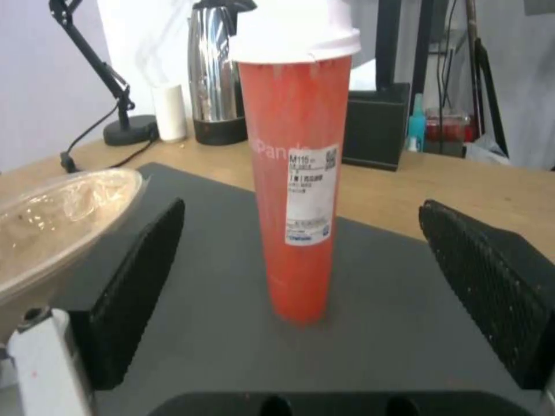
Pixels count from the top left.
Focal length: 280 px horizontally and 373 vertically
<question>If you measured straight from the point at (489, 127) to the point at (418, 382) with a ruler, what would you get?
Options: 1354 millimeters | 681 millimeters | 2692 millimeters | 5351 millimeters</question>
<answer>2692 millimeters</answer>
<question>Tell me whether the point at (345, 345) is closer to the camera than the point at (473, 171).
Options: No | Yes</question>
<answer>Yes</answer>
<question>what depth is the point at (489, 127) at
Options: 3840 millimeters | 2273 millimeters</question>
<answer>2273 millimeters</answer>
<question>From the camera's viewpoint, is the point at (371, 147) closer in than the point at (201, 334)?
Options: No | Yes</question>
<answer>No</answer>
